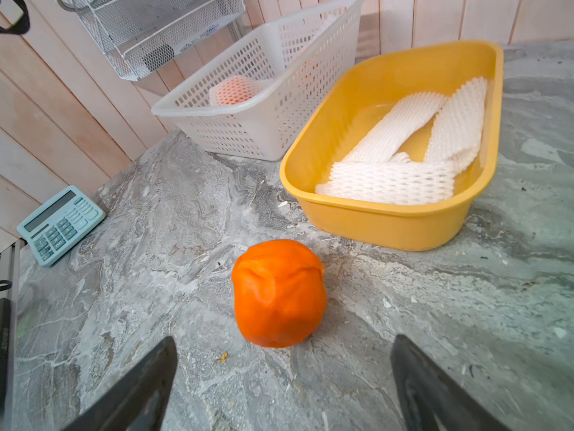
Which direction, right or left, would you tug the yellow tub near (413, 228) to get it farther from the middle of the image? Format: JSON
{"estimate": "right"}

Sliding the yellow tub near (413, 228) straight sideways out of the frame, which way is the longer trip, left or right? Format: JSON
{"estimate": "left"}

